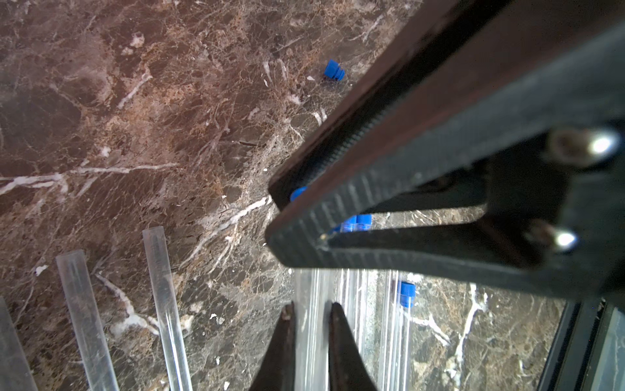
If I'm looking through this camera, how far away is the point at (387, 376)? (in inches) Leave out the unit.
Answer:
8.1
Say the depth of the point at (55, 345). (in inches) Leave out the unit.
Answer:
6.7
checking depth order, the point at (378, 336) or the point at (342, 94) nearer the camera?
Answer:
point at (378, 336)
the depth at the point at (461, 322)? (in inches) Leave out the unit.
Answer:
8.9
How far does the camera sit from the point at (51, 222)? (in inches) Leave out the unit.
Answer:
7.2
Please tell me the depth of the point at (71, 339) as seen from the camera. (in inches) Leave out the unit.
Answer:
6.8
